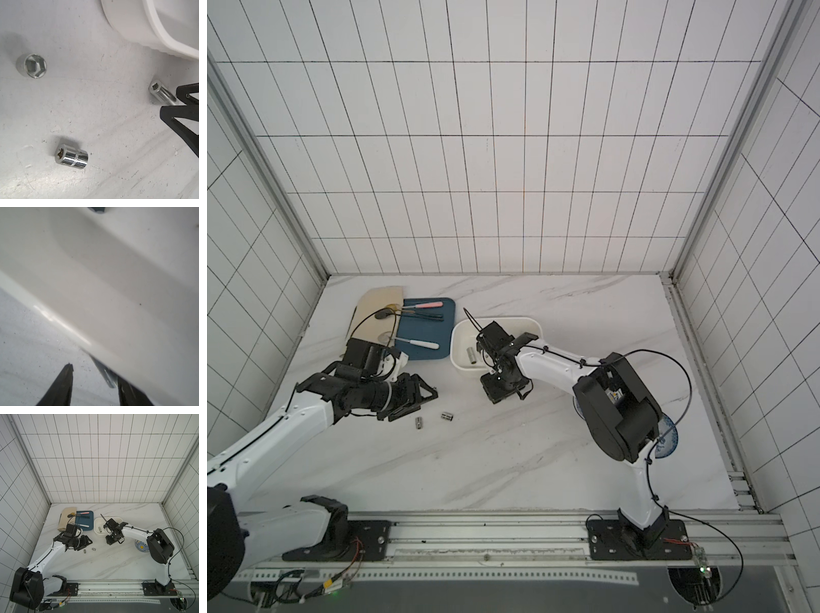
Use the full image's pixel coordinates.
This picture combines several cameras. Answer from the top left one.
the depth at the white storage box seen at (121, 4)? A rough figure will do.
16 cm.
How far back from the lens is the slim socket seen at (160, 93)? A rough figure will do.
Estimated at 24 cm.
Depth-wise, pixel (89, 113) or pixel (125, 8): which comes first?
Pixel (125, 8) is closest.
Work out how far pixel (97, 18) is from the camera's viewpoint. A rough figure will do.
Looks like 19 cm.
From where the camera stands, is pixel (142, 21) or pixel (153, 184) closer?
Pixel (142, 21), by the look of it.
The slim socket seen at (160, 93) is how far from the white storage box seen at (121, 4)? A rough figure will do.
Best guess: 12 cm.
